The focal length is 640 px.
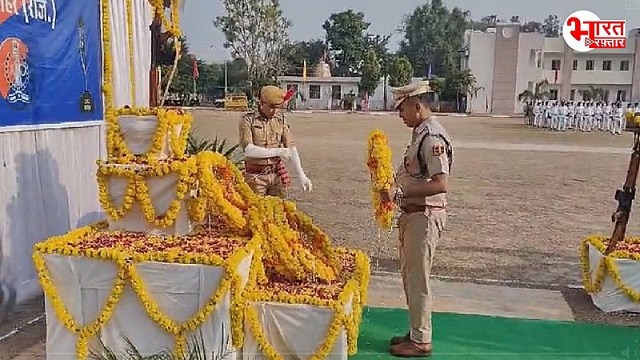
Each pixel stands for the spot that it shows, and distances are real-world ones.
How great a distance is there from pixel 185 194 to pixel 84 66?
76.7 inches

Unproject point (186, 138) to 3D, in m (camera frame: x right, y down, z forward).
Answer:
(-0.65, -0.20, 3.12)

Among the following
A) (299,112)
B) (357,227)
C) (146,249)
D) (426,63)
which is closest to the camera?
(146,249)

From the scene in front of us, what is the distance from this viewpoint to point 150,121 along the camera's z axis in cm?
291

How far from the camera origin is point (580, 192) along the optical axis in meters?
9.12

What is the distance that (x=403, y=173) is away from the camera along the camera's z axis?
3092mm

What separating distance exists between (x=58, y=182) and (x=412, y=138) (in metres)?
2.29

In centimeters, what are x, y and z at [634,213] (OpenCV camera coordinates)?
(379, 40, 779)

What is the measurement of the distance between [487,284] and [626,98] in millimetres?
9582

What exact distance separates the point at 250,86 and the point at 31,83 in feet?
19.3

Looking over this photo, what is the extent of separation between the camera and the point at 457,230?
6543 millimetres

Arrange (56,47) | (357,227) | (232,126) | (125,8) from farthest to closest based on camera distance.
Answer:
(232,126), (357,227), (125,8), (56,47)

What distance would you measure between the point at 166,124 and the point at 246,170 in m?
0.94

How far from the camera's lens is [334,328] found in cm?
254

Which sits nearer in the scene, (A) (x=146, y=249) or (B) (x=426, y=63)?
(A) (x=146, y=249)

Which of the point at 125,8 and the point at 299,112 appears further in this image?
the point at 299,112

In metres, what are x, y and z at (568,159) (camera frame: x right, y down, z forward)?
(4.80, -0.39, 12.46)

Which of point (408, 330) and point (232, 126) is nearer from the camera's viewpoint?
point (408, 330)

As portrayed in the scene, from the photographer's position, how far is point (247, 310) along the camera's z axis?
2588 millimetres

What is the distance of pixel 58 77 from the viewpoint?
3971 millimetres

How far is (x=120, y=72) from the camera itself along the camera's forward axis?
470 cm

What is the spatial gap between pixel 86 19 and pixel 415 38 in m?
5.52

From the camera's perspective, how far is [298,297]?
8.54 feet
